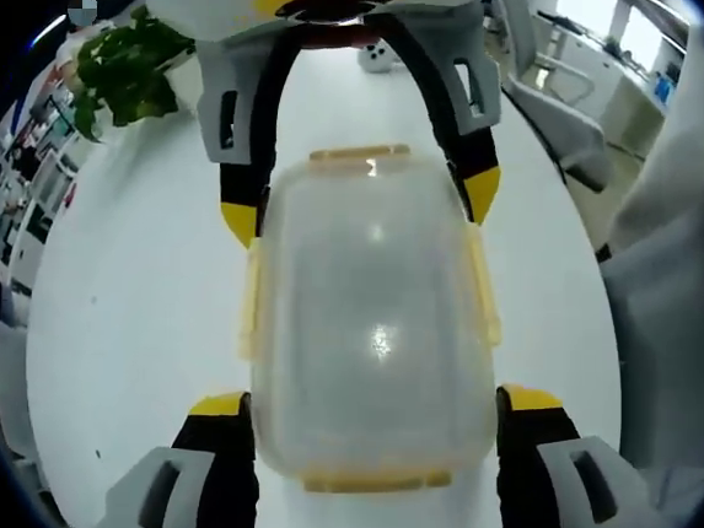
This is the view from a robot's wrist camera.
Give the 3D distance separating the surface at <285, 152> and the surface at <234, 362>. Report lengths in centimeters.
Roughly 21.4 centimeters.

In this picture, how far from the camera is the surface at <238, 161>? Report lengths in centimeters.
About 10.2 centimeters.

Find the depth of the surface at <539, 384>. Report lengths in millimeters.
That's 141 millimeters.

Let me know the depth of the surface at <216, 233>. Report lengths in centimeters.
The camera is 22.5 centimeters from the surface at <216, 233>.

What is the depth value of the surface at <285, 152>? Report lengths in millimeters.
Its depth is about 260 millimeters.

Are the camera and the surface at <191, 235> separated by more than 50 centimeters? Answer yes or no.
no

